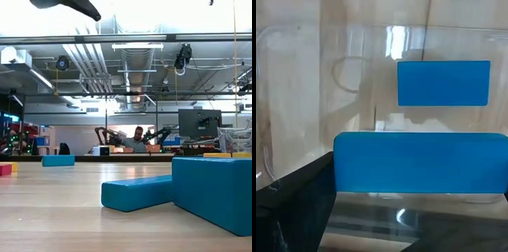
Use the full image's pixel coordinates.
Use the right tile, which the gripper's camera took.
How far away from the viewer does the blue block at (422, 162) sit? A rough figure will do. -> About 10 cm
